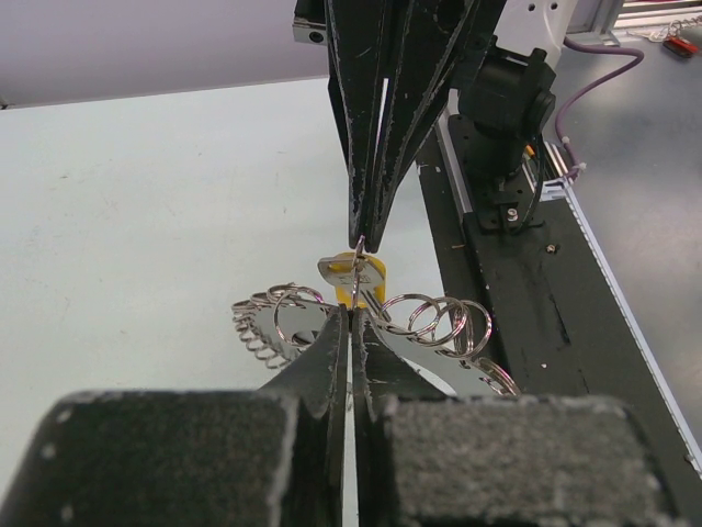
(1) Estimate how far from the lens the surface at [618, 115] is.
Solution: 57 centimetres
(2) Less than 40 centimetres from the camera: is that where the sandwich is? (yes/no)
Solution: no sandwich in view
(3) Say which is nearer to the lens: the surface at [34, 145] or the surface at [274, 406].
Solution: the surface at [274, 406]
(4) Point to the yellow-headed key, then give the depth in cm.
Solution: [365, 277], 17 centimetres
